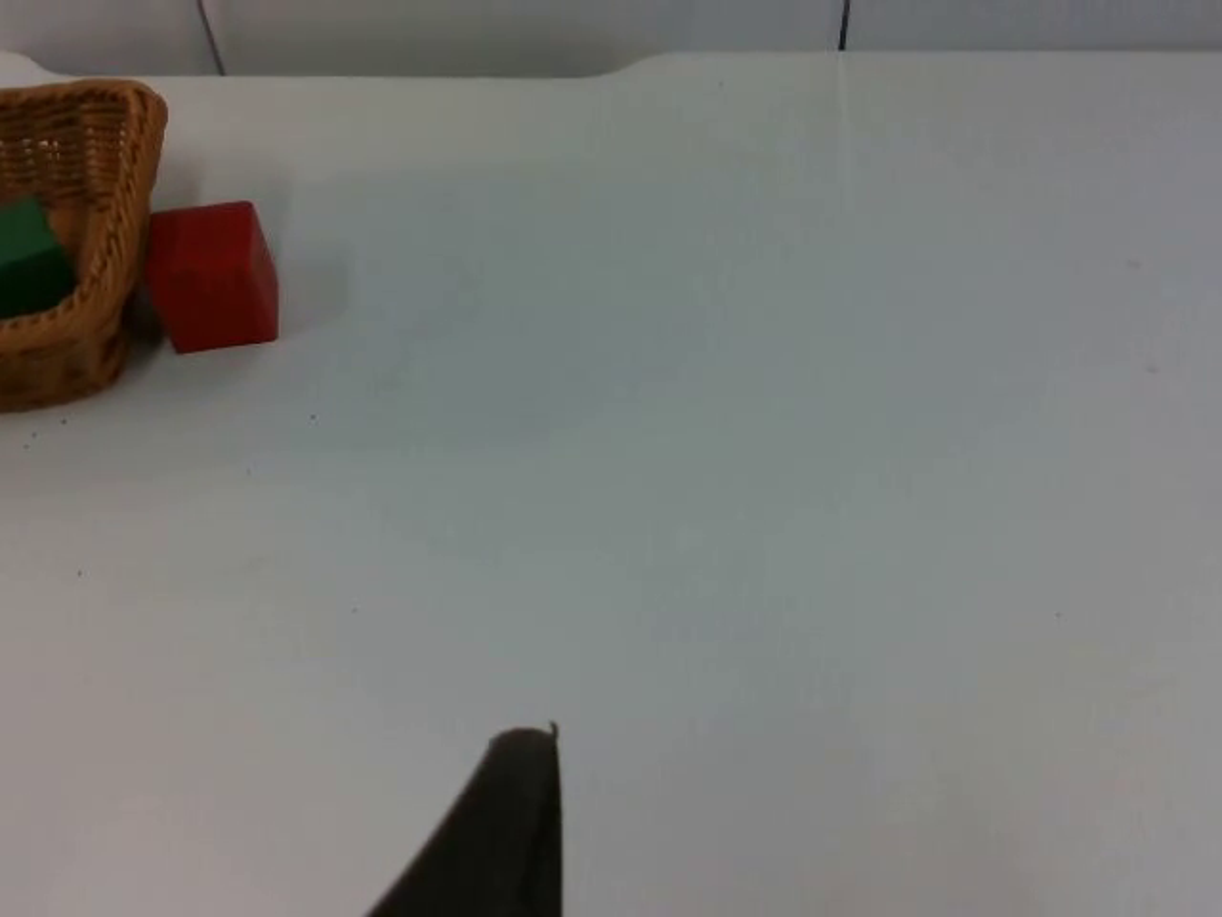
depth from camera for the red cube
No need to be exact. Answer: about 537mm
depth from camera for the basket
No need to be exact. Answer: about 525mm
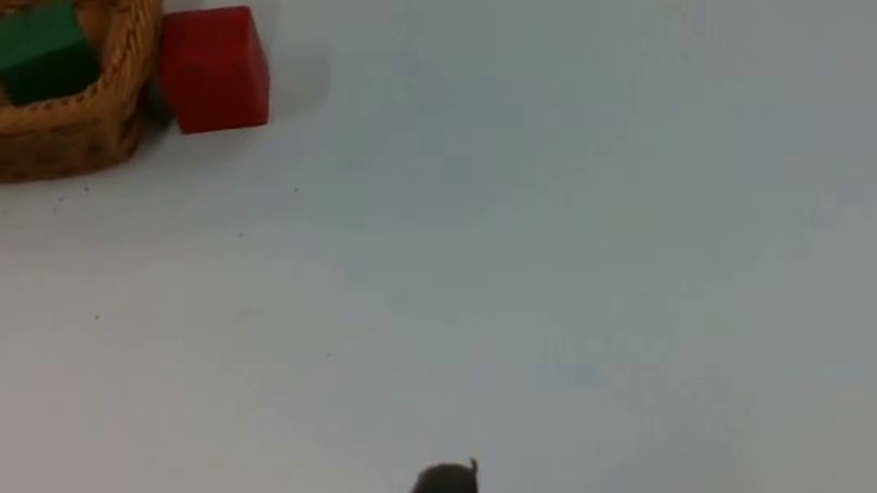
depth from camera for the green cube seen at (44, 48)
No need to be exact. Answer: about 525mm
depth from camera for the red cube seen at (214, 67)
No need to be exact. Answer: about 541mm
